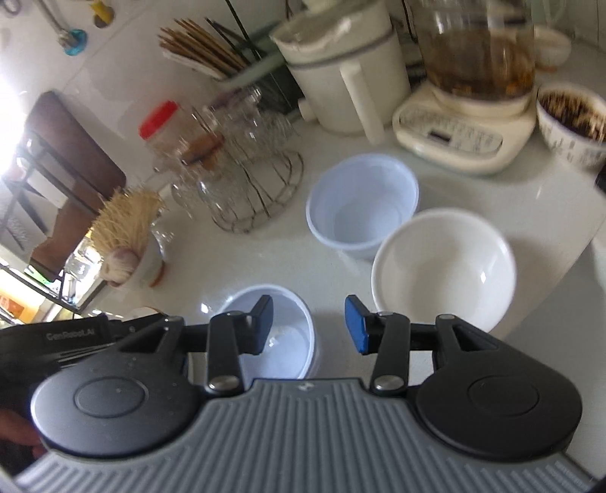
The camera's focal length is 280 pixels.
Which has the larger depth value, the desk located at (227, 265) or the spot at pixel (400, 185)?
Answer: the desk located at (227, 265)
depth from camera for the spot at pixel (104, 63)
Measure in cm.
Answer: approximately 36.0 centimetres
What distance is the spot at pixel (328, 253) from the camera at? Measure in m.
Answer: approximately 0.312 metres
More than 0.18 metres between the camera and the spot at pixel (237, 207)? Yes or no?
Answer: yes
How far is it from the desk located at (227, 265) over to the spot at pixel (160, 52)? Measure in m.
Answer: approximately 0.427 metres
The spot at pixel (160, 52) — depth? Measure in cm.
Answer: approximately 40.2 centimetres
